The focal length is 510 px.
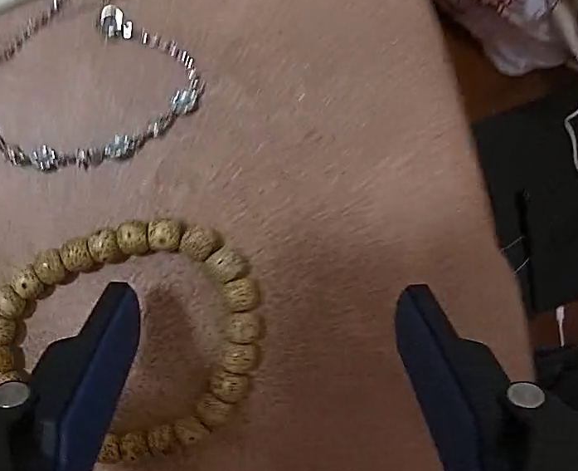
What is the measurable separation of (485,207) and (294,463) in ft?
0.319

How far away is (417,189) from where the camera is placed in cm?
14.7

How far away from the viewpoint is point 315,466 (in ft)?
0.475

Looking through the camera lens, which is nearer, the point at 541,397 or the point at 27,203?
the point at 541,397

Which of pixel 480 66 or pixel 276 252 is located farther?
pixel 480 66

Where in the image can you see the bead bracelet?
[223,261]

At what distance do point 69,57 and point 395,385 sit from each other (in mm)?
137

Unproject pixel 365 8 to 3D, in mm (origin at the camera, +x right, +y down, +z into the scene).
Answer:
(24, -69, 145)

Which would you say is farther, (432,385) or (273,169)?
(273,169)

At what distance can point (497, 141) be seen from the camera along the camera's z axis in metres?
0.596

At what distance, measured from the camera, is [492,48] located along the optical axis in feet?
1.869

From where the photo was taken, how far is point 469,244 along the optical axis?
0.150 m

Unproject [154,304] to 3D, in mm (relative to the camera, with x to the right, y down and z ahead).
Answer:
(-37, 20, 139)

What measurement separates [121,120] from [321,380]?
0.307 feet

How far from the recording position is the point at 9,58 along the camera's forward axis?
132mm

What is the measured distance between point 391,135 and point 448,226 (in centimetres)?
3.2

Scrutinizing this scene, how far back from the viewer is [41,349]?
0.135 m

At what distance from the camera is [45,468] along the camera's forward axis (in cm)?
6.7
